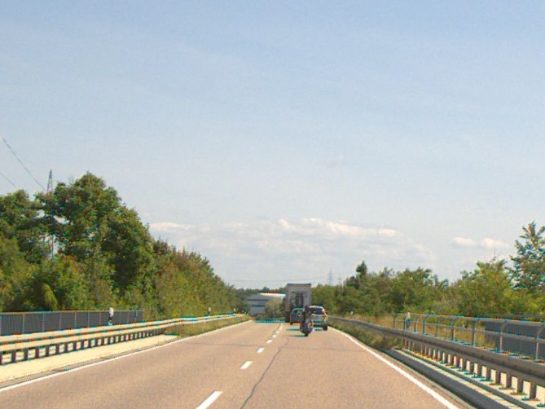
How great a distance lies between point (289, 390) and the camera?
22.1 metres

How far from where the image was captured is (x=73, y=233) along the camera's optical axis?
69414mm

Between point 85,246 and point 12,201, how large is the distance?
6.86m

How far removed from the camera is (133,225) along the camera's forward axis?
74.9 m

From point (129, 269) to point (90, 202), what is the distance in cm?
692

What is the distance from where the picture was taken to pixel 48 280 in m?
58.7

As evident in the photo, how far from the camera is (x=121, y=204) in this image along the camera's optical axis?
248 feet

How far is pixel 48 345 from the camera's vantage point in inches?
1357

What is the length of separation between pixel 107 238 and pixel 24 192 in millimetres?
5877

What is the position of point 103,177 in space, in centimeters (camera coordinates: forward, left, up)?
(7100, 901, 136)

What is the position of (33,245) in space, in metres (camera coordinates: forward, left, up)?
(73.13, 13.08, -2.18)

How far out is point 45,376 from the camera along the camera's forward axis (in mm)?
26209

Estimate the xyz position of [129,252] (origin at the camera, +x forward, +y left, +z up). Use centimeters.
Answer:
(7734, 834, -268)

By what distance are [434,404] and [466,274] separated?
5920 cm

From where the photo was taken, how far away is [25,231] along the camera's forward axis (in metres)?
72.8

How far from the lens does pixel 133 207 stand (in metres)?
76.0
